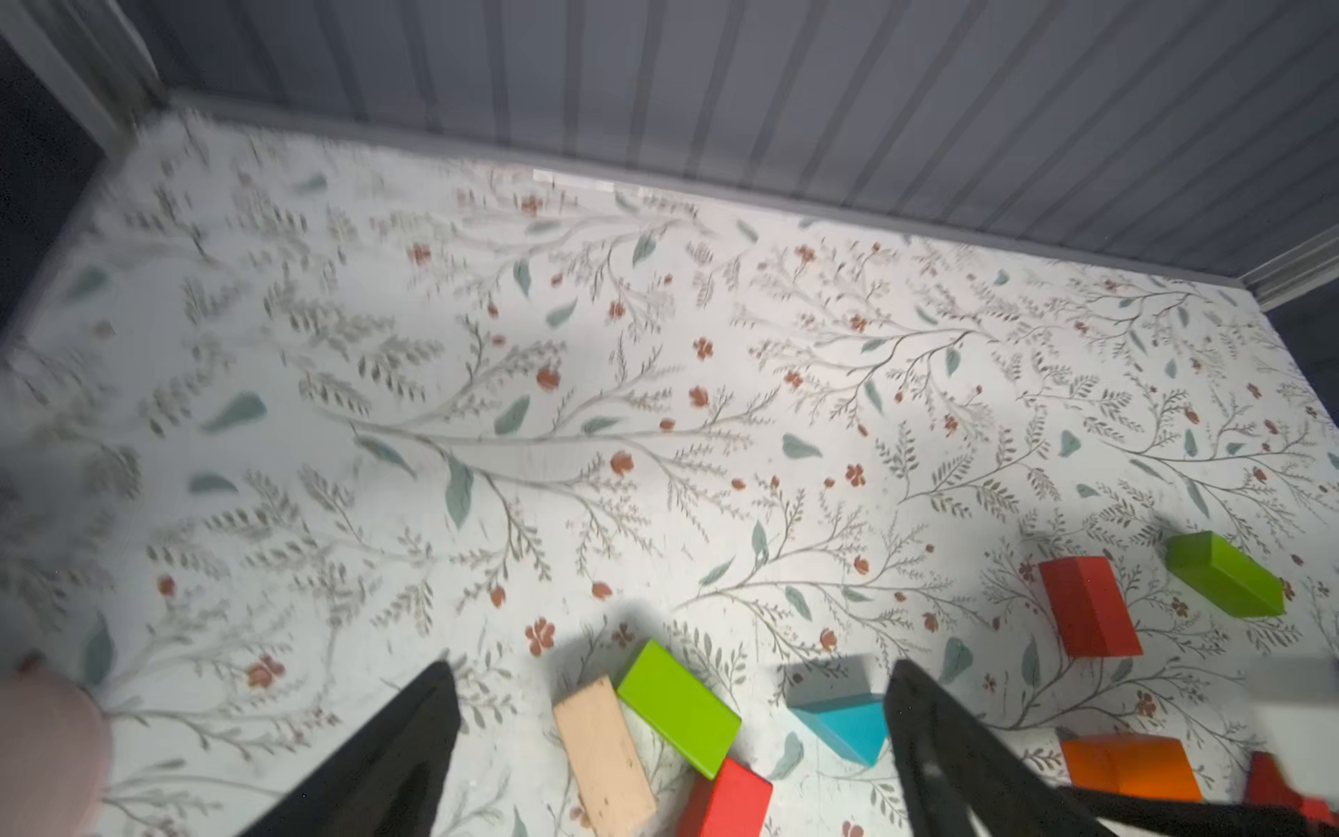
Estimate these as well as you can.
the green block located at (676, 704) maximum length	2.3 inches
distance from the tan block located at (593, 725) to the green block located at (676, 704)	1.6 inches
